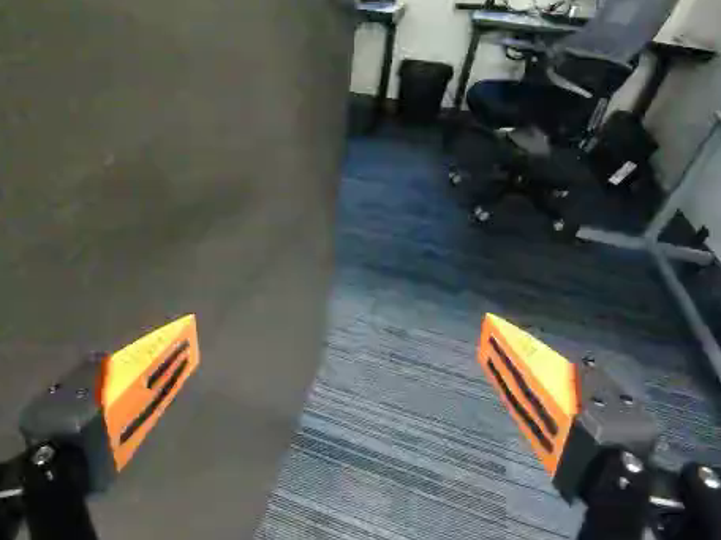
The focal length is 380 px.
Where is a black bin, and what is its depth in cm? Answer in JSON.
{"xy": [424, 90], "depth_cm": 265.2}
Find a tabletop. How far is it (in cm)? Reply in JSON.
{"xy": [522, 24], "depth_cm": 206.5}
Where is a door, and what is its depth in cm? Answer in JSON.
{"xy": [78, 130], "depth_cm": 18.9}
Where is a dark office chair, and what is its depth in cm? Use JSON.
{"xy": [609, 27], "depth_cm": 157.1}
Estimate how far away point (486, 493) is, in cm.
91.3
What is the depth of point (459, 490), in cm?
91.5
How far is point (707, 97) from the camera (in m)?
1.881
